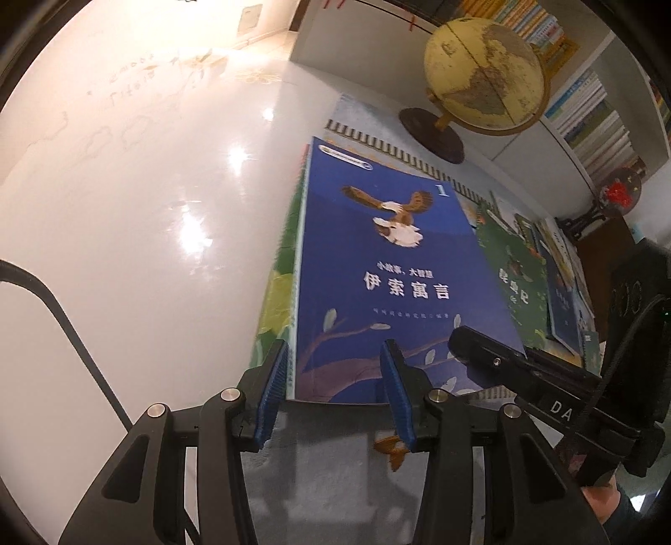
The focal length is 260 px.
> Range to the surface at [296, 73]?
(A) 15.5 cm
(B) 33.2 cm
(B)
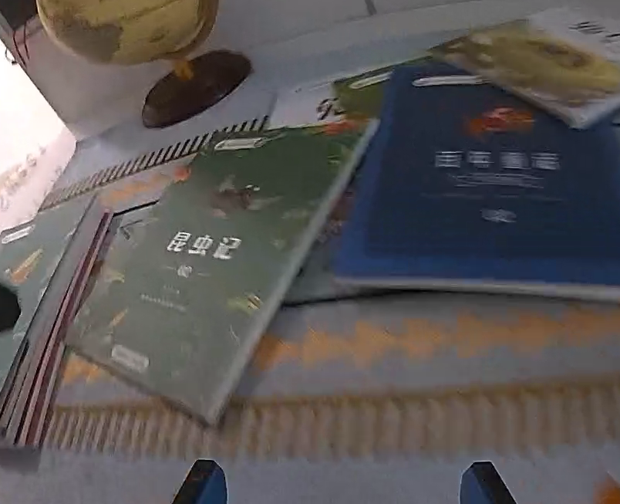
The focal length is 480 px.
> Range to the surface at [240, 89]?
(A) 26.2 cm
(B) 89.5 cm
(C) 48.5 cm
(C)
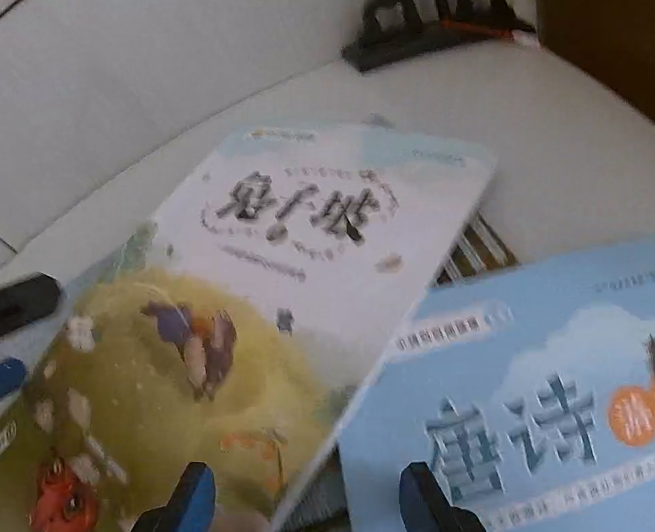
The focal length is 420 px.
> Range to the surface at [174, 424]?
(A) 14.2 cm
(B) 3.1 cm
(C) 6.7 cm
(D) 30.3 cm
(A)
